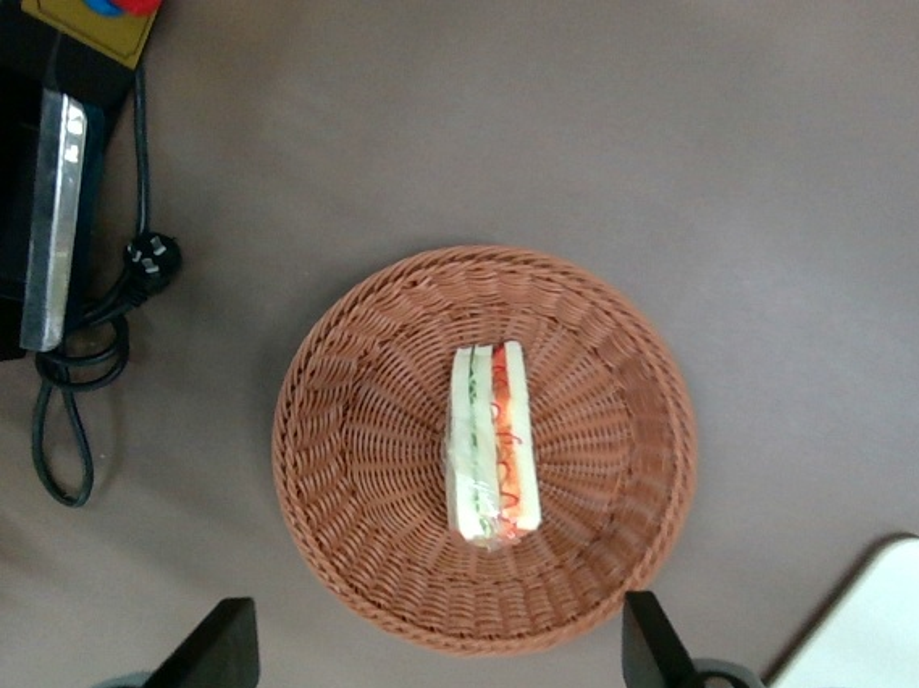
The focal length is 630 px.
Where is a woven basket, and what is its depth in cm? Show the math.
Position in the image: (360, 411)
Endpoints: (273, 450), (695, 450)
Apparent size = 695 − 273 = 422 px
Physical size ≈ 29.0 cm
Depth = focal length × physical size ÷ apparent size = 630 × 29.0 ÷ 422 = 43.3 cm
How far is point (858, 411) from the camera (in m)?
0.473
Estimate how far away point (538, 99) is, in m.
0.438
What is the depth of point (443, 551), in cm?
48.2
